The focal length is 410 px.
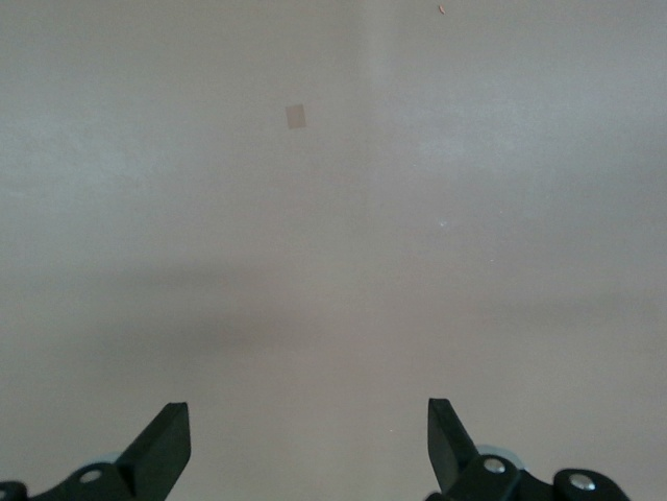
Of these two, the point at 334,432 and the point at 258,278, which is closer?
the point at 258,278

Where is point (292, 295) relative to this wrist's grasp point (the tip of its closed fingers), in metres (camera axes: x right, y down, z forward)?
(-0.053, -0.005, 0.409)

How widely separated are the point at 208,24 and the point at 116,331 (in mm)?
439

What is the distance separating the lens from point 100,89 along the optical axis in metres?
0.527

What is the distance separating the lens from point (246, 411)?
600mm

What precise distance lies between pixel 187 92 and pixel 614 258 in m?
0.631

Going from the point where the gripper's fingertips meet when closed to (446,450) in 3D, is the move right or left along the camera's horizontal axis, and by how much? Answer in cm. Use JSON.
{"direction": "right", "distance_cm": 4.4}

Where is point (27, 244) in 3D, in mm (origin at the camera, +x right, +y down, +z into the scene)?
(-431, -14, 558)

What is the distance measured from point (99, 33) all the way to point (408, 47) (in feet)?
1.309

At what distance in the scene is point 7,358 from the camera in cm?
58.3

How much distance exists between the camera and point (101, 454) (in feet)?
1.993

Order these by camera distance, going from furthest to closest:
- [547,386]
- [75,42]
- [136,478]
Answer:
[547,386] > [75,42] > [136,478]

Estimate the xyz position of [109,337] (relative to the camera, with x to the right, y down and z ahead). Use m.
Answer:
(-0.328, 0.119, 0.580)

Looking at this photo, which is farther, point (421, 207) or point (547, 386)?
point (547, 386)

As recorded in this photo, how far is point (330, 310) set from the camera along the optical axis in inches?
22.71

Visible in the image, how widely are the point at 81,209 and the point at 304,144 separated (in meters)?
0.320

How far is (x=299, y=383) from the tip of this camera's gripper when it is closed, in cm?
45.0

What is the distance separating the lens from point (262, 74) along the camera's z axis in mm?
526

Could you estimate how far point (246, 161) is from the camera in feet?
1.782

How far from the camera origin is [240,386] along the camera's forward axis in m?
0.594

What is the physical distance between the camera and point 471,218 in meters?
0.557

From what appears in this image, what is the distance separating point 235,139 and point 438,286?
345 millimetres

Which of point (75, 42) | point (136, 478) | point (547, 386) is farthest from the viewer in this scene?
point (547, 386)

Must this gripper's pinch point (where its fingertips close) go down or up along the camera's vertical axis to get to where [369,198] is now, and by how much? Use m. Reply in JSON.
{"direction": "up", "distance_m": 0.139}

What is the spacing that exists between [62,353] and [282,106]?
0.475 meters

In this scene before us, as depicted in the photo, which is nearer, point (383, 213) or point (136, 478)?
point (136, 478)

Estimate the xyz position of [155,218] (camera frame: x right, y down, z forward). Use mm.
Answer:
(-249, -50, 555)
